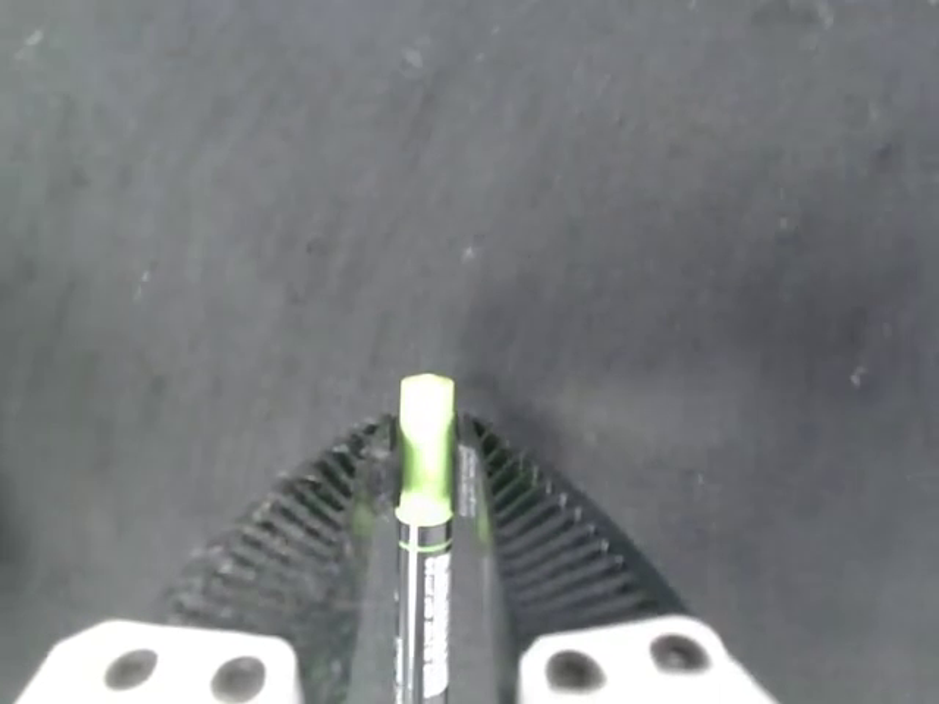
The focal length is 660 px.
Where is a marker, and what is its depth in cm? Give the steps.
Location: (426, 418)
Opposite edges: (399, 538), (450, 539)
Size in the image = sqrt((450 - 399)^2 + (539 - 538)^2) = 51 px
Actual size: about 1.0 cm
Distance = focal length * actual size / size in the image = 660 * 1.0 / 51 = 12.9 cm
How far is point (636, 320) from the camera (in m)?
0.127
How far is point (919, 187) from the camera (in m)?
0.110
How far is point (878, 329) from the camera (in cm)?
12.5
